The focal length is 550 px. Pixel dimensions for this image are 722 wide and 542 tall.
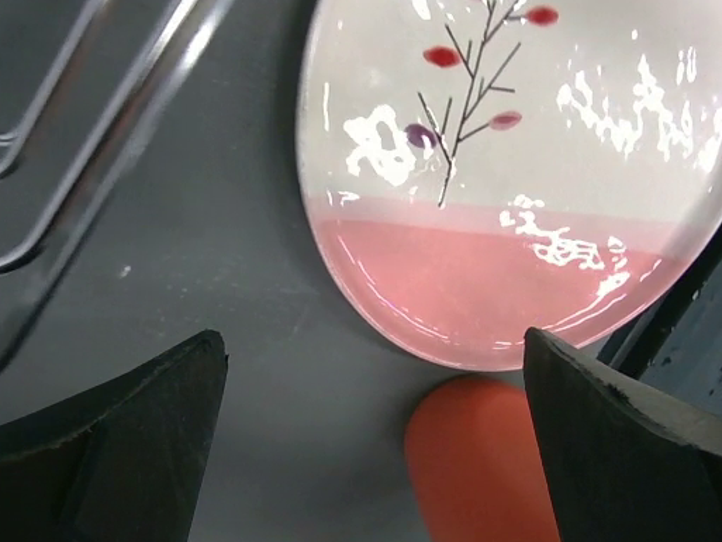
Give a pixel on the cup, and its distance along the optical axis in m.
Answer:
[489,484], 0.194 m

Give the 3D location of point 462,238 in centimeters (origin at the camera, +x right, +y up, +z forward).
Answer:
(3.9, 1.2, 21.2)

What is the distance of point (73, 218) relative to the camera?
0.17 metres

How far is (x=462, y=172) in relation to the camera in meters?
0.20

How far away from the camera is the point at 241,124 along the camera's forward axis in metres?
0.17

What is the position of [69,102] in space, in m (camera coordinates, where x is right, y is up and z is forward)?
(-0.081, 0.047, 0.154)

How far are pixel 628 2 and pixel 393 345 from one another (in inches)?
6.19

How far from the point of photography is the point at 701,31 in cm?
21.3

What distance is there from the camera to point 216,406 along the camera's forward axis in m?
0.14

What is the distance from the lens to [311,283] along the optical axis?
20.4 cm

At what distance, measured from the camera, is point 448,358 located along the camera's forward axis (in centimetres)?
22.6

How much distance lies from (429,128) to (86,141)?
10.8cm

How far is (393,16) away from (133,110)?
0.08 meters

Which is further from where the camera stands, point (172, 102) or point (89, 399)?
point (172, 102)

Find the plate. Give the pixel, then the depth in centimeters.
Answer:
[545, 148], 21.0 centimeters

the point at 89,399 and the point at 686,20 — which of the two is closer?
the point at 89,399

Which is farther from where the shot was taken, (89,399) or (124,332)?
(124,332)

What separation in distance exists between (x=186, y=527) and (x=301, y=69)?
126mm

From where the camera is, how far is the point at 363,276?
20.1 centimetres
